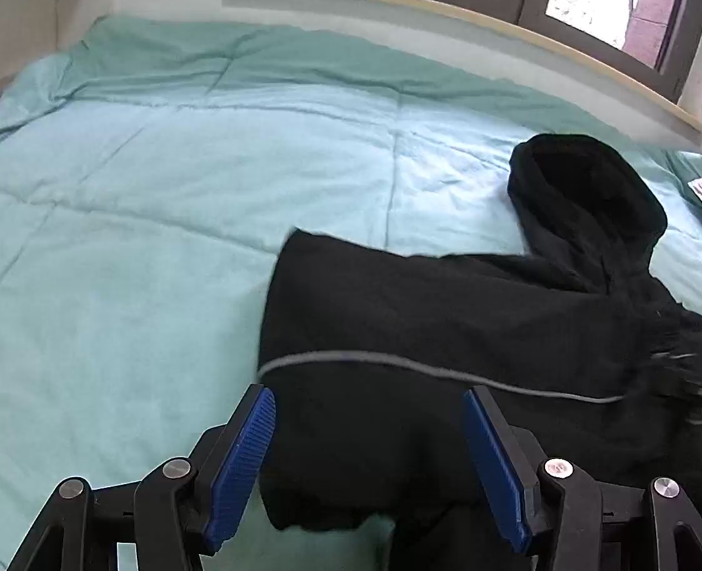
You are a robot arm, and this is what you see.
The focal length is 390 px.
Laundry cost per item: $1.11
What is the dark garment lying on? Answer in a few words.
A light blue-green quilt
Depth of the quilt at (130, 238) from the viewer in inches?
13.9
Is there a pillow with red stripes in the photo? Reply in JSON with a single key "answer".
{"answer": "no"}
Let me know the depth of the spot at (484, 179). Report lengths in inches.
21.5
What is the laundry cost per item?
The laundry cost is $1.11 per item.
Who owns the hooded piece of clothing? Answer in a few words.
Can't tell from the photo
